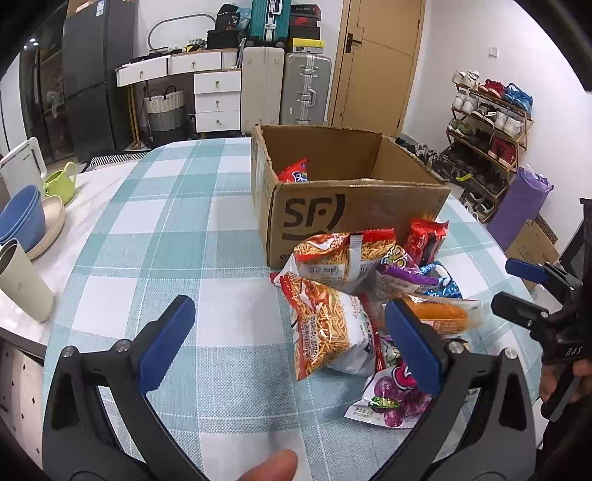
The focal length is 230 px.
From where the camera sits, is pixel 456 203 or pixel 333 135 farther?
pixel 456 203

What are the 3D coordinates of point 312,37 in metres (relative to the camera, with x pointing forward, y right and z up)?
(1.611, 0.212, 1.912)

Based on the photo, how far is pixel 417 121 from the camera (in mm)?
2901

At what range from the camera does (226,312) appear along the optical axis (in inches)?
9.89

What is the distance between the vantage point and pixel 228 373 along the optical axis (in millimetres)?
194

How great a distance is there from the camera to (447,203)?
491 millimetres

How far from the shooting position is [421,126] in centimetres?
283.4

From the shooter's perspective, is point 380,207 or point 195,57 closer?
point 380,207

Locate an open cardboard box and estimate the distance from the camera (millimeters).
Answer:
[355,218], 252 millimeters

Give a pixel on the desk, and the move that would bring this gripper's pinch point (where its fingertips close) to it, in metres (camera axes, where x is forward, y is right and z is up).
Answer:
(178, 229), offset (0.216, -0.186, 0.042)

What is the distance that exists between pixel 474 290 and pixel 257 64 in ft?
6.914

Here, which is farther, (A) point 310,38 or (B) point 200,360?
(A) point 310,38

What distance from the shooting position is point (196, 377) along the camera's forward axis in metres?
0.184

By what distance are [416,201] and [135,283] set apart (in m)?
0.385

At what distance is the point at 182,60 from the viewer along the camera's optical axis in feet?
4.623

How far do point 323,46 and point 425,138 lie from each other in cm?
206.3

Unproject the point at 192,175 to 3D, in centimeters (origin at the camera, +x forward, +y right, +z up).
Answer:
(47.5, -22.3, 13.2)

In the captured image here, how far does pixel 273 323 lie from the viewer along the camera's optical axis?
24.3 centimetres

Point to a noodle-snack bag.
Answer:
[328,328]

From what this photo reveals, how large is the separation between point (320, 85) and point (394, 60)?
1769 mm
